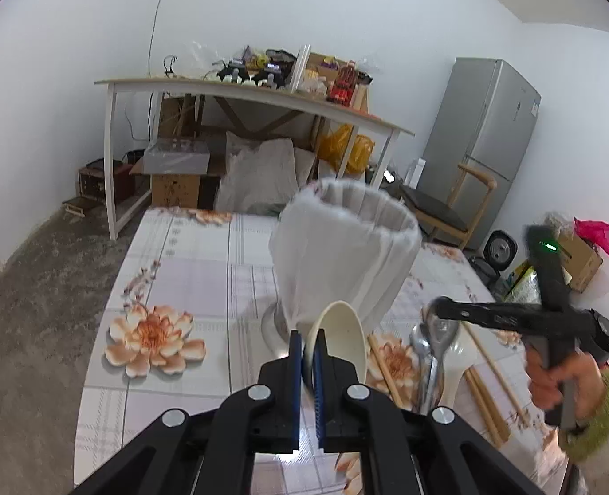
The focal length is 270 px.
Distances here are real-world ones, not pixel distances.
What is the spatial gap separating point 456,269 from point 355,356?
0.532 meters

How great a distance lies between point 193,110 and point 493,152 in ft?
7.225

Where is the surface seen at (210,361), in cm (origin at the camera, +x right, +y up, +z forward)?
(-9.2, -10.9, 23.7)

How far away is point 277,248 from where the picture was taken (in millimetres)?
213

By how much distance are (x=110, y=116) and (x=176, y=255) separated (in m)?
0.883

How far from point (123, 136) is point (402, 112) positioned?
2268mm

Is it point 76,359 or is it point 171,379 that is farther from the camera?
point 76,359

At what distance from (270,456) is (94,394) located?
0.553ft

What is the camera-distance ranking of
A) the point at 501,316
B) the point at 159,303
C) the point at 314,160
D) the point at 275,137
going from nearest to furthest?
1. the point at 501,316
2. the point at 159,303
3. the point at 314,160
4. the point at 275,137

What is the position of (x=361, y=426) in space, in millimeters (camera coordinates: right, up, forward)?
(17, -51, 65)

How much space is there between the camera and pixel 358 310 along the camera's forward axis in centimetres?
19.9

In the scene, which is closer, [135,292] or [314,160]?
[135,292]

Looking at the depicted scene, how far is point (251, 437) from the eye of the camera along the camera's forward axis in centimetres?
5.8

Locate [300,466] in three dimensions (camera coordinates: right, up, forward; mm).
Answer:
(-3, -177, 169)

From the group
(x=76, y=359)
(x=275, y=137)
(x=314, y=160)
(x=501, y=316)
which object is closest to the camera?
(x=501, y=316)

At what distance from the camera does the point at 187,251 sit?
0.366m

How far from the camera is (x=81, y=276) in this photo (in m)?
0.814

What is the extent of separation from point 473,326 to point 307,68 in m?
1.717

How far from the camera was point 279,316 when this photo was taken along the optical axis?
0.921ft

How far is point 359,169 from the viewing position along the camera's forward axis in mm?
1849

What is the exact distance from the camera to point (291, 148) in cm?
147.8

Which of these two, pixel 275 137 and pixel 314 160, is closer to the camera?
pixel 314 160

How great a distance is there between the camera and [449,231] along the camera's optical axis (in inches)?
47.20
